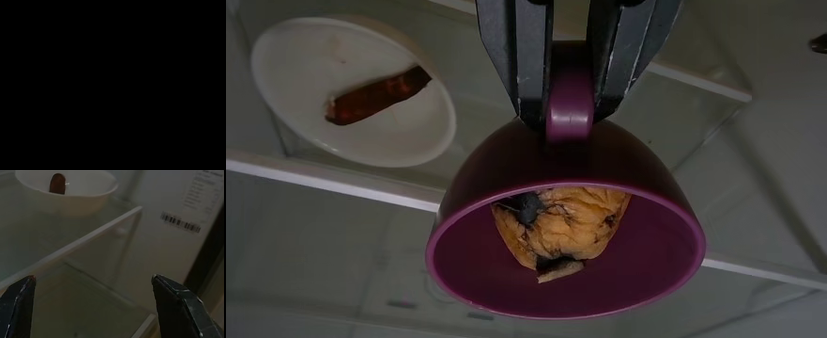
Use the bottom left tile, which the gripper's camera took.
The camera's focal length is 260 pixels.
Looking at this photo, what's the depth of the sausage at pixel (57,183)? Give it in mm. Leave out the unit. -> 390
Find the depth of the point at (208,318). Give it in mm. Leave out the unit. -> 79
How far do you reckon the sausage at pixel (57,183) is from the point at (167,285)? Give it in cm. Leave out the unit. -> 33.4
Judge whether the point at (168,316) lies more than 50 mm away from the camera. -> Yep.
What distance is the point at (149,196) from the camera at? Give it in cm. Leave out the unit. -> 43.2
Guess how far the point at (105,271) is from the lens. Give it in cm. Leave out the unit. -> 54.4
